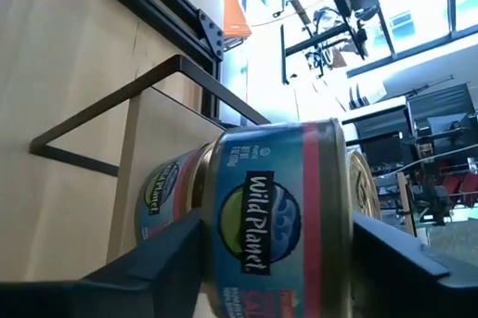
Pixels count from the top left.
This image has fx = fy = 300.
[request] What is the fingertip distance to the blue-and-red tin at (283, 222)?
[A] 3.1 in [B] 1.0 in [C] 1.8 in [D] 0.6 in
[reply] [B] 1.0 in
